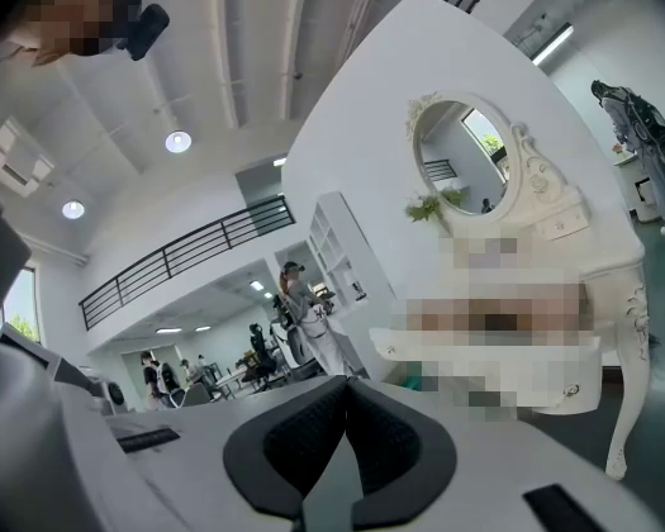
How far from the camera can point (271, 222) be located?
13.756 feet

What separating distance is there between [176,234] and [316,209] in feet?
12.206

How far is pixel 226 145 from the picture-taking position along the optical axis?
14.379ft

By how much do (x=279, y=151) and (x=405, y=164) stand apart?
4.756 metres

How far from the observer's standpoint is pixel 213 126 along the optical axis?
4.254 m

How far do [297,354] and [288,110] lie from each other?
19.062 feet

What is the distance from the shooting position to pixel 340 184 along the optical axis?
181.9 centimetres

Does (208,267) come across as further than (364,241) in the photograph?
Yes

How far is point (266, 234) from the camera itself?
4018 millimetres

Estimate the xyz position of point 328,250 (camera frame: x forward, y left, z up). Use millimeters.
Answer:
(2267, 46, 189)

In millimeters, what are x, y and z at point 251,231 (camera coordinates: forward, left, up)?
(3975, 1744, 757)

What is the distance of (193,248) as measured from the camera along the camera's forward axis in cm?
367.4

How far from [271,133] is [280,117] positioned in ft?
2.073

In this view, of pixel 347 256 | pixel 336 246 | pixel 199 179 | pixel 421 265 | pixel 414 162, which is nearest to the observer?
pixel 414 162

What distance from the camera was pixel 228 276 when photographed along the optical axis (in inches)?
150.28

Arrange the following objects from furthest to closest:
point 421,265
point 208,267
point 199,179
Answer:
point 199,179 > point 208,267 > point 421,265

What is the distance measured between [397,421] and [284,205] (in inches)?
184.67

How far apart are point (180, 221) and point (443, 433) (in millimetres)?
5276

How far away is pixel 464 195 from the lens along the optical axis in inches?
30.47

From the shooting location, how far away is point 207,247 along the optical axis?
3754mm

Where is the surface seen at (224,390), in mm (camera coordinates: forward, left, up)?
(3301, 2320, -2570)

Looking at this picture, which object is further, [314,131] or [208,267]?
[208,267]

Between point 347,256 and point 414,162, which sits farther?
point 347,256
